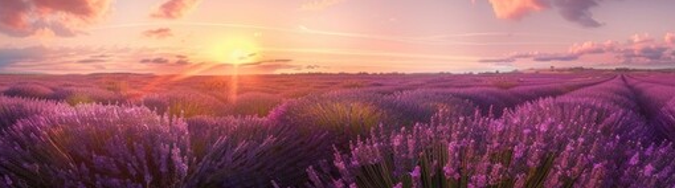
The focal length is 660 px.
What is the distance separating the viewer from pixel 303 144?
501 centimetres

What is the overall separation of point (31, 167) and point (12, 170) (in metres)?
0.42

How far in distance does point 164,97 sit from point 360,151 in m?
7.81

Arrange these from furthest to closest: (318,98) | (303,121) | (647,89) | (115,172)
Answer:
(647,89) > (318,98) > (303,121) > (115,172)

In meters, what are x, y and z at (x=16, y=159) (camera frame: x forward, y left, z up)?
(4.09, 2.08, -0.43)

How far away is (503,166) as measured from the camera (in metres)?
2.68

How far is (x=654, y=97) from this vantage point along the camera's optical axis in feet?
52.7

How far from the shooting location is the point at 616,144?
141 inches

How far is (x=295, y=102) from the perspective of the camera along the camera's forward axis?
8.07 meters

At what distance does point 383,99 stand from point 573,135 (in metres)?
4.65

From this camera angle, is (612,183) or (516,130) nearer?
(612,183)

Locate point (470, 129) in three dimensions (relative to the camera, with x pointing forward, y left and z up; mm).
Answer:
(3334, -636, -168)

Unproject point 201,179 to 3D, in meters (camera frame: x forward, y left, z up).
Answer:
(3.98, 0.83, -0.52)

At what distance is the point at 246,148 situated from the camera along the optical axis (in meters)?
4.34

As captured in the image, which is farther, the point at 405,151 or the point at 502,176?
the point at 405,151

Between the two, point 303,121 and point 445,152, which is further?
point 303,121

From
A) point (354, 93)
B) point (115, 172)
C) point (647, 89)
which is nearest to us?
point (115, 172)

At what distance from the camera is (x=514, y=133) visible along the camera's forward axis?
10.2 feet

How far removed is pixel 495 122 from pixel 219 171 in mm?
1621

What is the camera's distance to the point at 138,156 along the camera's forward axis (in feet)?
12.6

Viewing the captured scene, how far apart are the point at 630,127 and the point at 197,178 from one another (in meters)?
4.85

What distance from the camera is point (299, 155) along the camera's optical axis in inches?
181

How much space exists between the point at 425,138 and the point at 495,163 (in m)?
0.76
